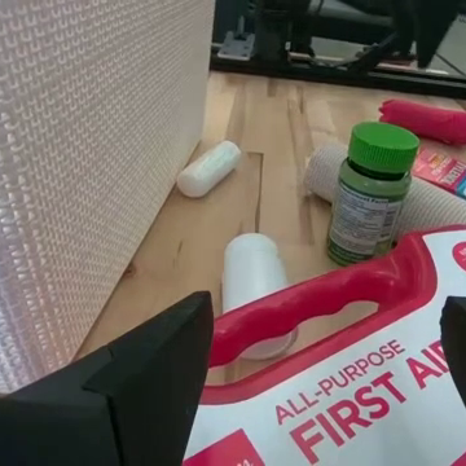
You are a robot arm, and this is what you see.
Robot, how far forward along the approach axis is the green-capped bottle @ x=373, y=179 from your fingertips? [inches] 8.7
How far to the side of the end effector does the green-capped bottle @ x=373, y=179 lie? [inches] right by 2.1
